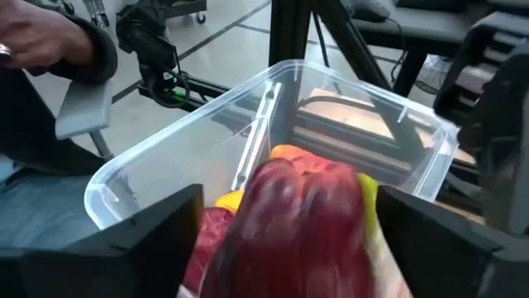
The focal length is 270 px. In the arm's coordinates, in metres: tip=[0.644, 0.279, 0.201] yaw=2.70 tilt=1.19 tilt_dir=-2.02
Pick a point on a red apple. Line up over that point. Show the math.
Red apple: at (288, 223)
Where the gripper would land: (289, 204)
Gap right in the picture ≈ -0.001 m
Gap up in the picture ≈ -0.007 m
Picture right, in the arm's axes = (cos(yaw), sin(yaw)) = (cos(2.70), sin(2.70)) = (-0.904, 0.427)
Picture up, in the arm's axes = (-sin(yaw), cos(yaw)) = (-0.427, -0.904)
Move = gap right × picture right + gap up × picture up = -0.001 × (-0.904, 0.427) + (-0.007) × (-0.427, -0.904) = (0.004, 0.006) m
Goal = tip + move = (0.644, 0.279) + (0.004, 0.006) = (0.648, 0.285) m
Length of the move = √(0.004² + 0.006²) = 0.007 m
Lined up before the move (within 0.02 m)? 0.007 < 0.02, so yes
